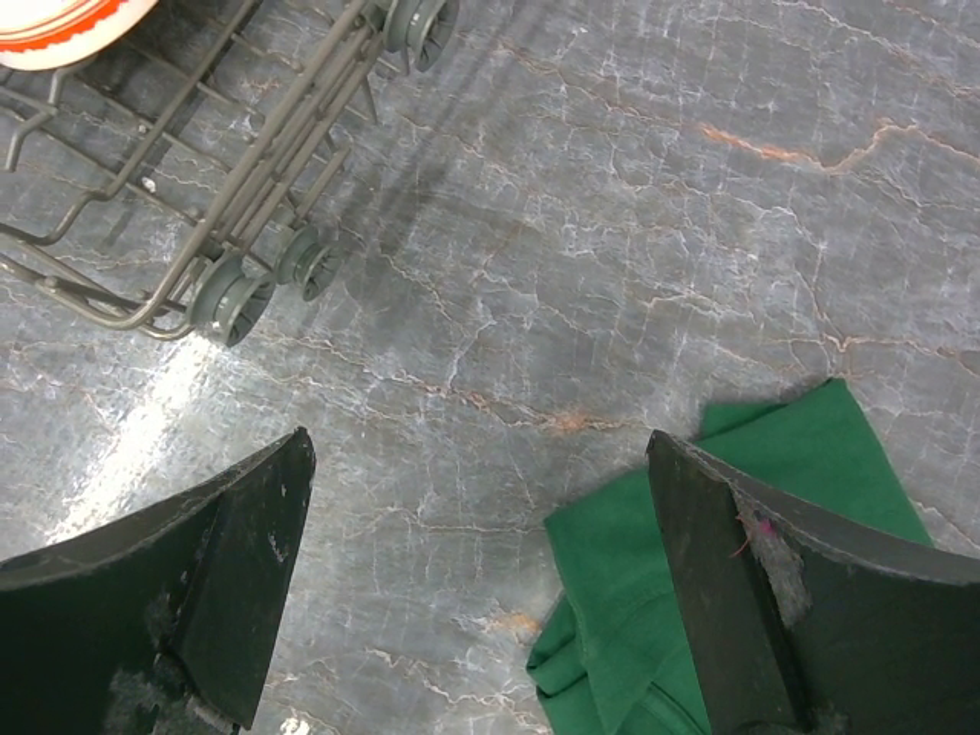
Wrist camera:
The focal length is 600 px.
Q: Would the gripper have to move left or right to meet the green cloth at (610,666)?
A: right
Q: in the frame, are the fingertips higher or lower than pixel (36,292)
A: lower
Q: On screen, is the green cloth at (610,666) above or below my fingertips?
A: below
